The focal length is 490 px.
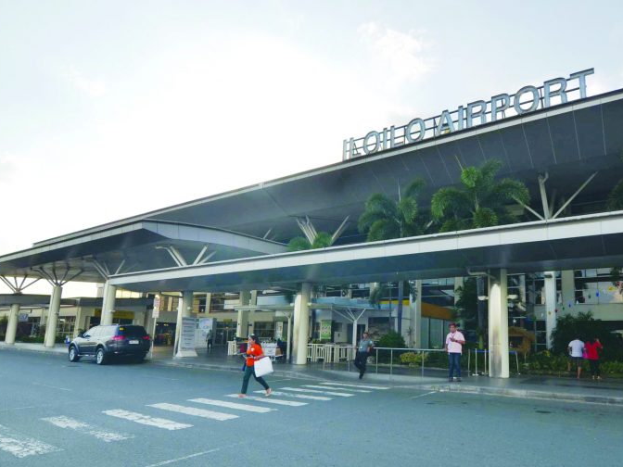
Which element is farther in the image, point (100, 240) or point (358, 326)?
point (358, 326)

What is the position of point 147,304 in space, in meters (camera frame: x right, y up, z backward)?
(-17.37, -7.53, -51.87)

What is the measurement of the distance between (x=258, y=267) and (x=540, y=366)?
1411cm

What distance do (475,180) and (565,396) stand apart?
1272cm

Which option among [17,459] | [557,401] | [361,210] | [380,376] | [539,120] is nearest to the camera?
[17,459]

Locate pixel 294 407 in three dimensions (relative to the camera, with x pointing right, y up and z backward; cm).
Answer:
(-38, -382, -1076)

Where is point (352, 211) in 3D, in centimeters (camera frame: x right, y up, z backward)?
(293, 155, -3480)

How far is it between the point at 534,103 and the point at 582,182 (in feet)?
17.5

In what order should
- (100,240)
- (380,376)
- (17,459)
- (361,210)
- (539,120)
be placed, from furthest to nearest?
1. (361,210)
2. (100,240)
3. (539,120)
4. (380,376)
5. (17,459)

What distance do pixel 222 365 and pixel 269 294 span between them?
24236 mm

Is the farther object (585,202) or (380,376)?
(585,202)

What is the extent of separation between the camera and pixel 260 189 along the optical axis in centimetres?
3479

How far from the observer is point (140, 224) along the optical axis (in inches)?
998

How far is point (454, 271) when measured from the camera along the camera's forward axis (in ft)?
65.1

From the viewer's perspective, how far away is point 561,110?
23.6 meters

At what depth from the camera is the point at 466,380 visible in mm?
16906

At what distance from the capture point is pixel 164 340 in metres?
55.9

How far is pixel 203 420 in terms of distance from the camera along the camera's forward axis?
352 inches

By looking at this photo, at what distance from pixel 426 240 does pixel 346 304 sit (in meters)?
9.78

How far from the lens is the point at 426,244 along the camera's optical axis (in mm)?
16695

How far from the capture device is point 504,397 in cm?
1360

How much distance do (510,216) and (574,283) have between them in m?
15.7

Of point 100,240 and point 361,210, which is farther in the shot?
point 361,210
